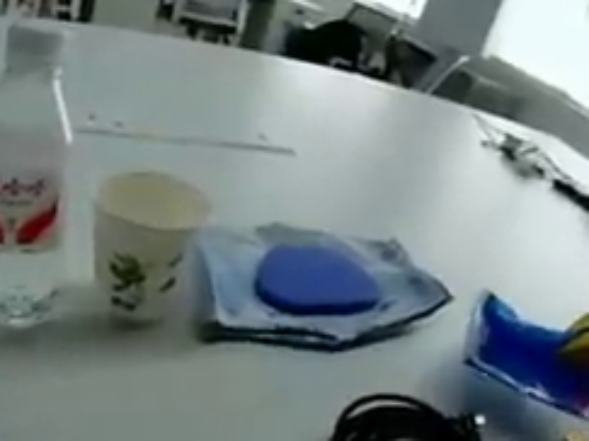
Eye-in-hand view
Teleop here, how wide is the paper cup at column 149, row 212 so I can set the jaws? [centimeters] 5.5 cm
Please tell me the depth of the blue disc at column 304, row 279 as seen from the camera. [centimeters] 40.0 cm
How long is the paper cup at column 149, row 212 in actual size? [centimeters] 8.8 cm
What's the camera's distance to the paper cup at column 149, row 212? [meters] 0.293 m
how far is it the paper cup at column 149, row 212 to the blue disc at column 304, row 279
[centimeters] 15.2 cm
